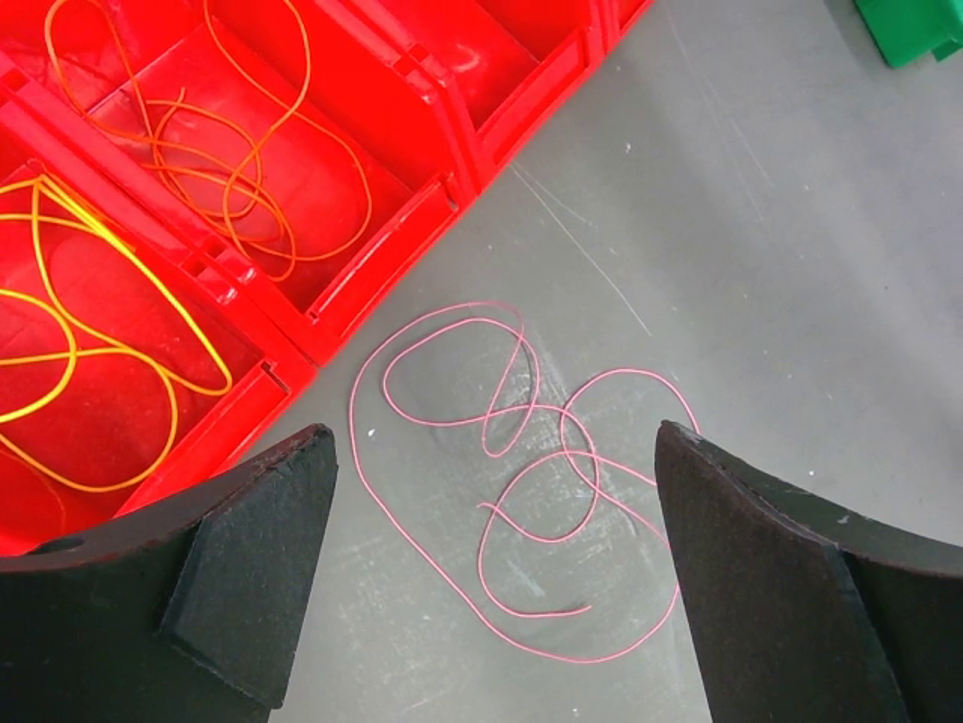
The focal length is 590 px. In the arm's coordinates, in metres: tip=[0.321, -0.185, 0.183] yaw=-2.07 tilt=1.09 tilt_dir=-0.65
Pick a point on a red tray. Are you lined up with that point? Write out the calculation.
Red tray: pixel (101, 433)
Going straight down, the gripper lands at: (407, 461)
Gap right in the picture ~ -0.143 m
Gap up in the picture ~ 0.011 m
Picture right, in the arm's axes = (cos(yaw), sin(yaw)) = (cos(-2.07), sin(-2.07)) = (-0.479, -0.878)
Picture up, in the arm's axes = (-sin(yaw), cos(yaw)) = (0.878, -0.479)
Move = gap right * picture right + gap up * picture up = -0.143 * (-0.479, -0.878) + 0.011 * (0.878, -0.479) = (0.078, 0.120) m
New position = tip + move = (0.321, -0.185) + (0.078, 0.120) = (0.399, -0.065) m
Distance to move = sqrt(0.078**2 + 0.120**2) = 0.143 m
Lined up (within 0.02 m)? 0.143 >= 0.02, so no
